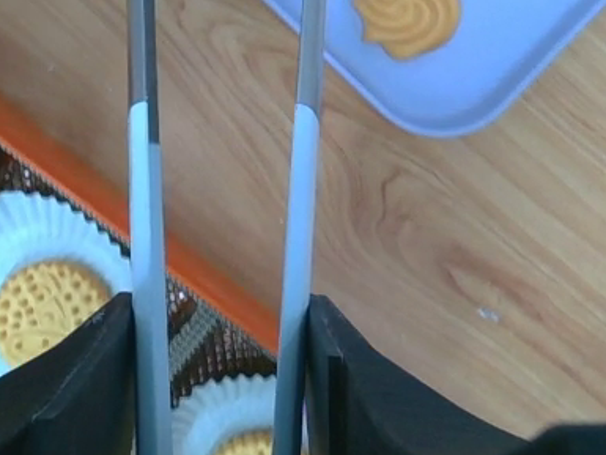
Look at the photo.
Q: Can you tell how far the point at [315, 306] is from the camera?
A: 0.134 m
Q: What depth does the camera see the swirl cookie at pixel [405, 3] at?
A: 0.266 m
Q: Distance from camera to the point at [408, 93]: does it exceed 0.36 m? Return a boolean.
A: false
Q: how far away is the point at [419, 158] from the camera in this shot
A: 0.285 m
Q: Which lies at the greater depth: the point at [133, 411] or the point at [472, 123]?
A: the point at [472, 123]
